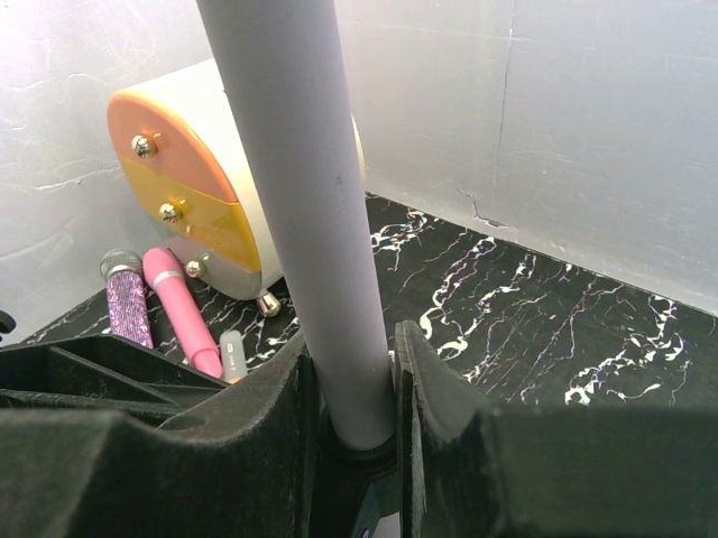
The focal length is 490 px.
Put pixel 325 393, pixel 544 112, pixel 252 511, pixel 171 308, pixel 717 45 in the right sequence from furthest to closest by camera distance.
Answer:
pixel 171 308
pixel 544 112
pixel 717 45
pixel 325 393
pixel 252 511

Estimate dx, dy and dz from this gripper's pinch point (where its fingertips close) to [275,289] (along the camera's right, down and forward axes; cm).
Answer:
(-10.2, 0.6, 45.5)

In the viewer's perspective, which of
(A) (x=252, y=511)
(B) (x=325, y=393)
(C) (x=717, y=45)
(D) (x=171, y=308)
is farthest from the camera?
(D) (x=171, y=308)

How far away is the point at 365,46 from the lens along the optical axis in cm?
63.3

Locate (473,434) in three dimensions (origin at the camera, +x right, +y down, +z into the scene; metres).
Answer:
(0.010, 0.014, 0.040)

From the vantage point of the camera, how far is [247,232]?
17.85 inches

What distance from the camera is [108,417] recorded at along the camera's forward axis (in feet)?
0.125

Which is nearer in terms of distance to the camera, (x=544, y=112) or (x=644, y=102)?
(x=644, y=102)

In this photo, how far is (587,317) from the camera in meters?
0.504

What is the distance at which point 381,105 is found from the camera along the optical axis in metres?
0.667

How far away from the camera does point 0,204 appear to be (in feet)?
1.845

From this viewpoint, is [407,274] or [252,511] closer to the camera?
[252,511]

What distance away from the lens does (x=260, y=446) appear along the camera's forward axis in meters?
0.069

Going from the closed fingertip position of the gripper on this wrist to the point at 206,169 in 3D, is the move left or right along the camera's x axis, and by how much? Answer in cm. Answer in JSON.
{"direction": "left", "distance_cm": 13.2}

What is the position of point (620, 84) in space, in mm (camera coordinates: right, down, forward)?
(252, -178, 453)

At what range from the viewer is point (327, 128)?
79 mm

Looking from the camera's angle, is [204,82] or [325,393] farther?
[204,82]

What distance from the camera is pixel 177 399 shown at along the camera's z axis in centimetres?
15.4

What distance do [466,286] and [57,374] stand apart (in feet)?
1.523

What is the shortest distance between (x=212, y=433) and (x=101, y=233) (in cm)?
67.9

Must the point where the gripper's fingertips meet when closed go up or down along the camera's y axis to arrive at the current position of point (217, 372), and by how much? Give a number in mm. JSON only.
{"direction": "down", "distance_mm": 85}

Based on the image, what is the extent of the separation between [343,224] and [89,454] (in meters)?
0.060

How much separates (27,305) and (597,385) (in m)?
0.652

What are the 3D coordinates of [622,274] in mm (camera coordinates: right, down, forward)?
(303, 6, 541)

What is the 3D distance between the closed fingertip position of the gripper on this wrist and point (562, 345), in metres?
0.396

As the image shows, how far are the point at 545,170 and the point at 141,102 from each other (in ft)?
1.400

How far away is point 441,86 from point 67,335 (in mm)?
541
